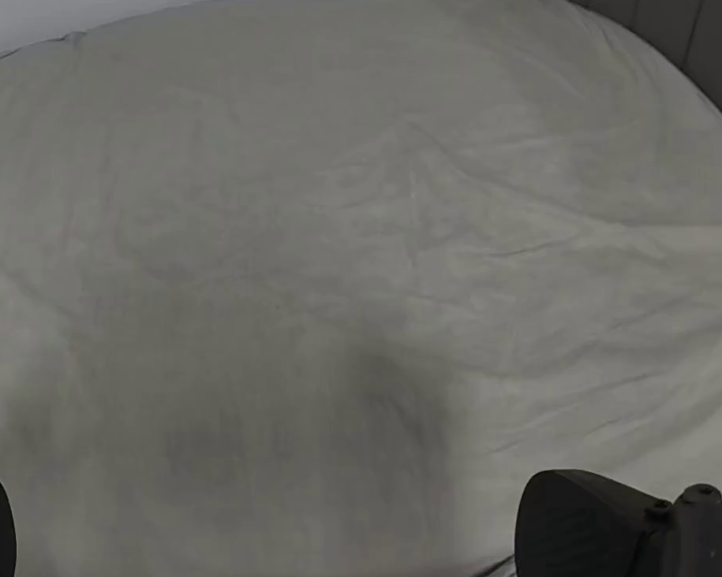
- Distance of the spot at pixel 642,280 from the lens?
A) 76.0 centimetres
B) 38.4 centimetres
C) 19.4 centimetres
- B) 38.4 centimetres
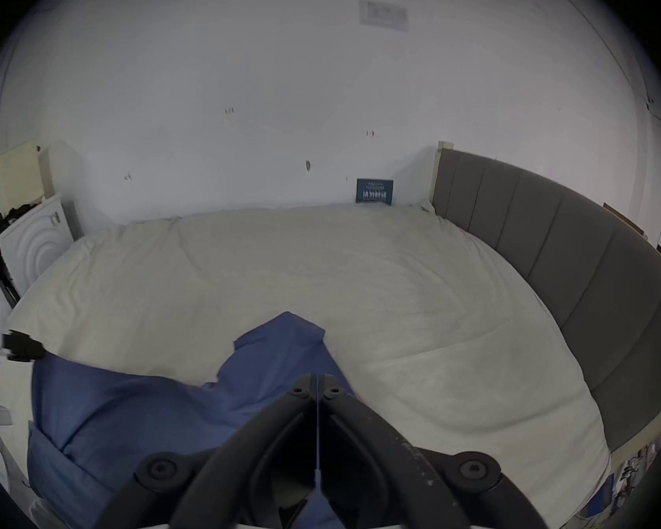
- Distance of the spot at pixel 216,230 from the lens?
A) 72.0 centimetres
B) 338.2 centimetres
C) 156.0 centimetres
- A) 72.0 centimetres
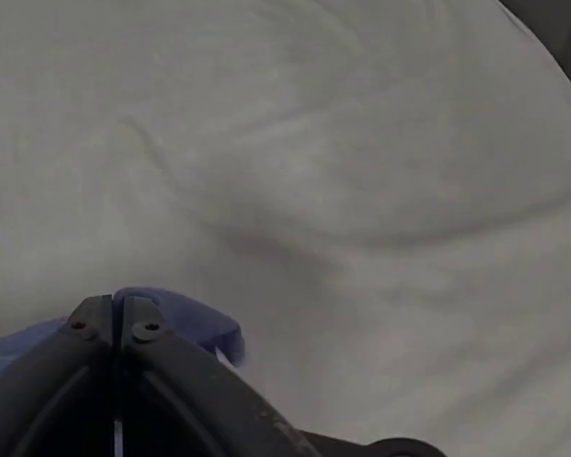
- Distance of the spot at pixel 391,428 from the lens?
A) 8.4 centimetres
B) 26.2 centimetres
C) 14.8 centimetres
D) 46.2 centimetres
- B) 26.2 centimetres
